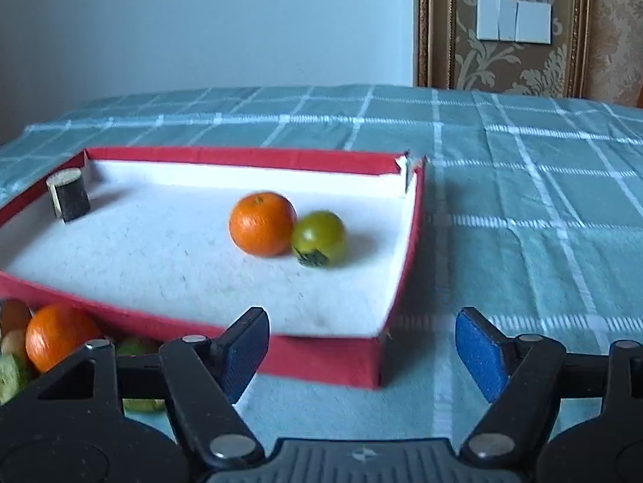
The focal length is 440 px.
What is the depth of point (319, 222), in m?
0.251
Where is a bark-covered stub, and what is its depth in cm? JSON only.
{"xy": [68, 195], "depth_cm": 29.7}
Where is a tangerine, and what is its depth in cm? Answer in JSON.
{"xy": [262, 223], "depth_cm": 25.8}
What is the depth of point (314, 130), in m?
0.480
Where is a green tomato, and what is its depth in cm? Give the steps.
Pixel: (318, 238)
Edges: (319, 211), (319, 267)
Size in the image = 267 − 211 = 56 px
Physical size ≈ 3.3 cm
Distance = focal length × physical size ÷ size in the image = 440 × 3.3 ÷ 56 = 25.9 cm
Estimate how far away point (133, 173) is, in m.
0.361
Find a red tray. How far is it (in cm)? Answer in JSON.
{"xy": [397, 290], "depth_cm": 20.2}
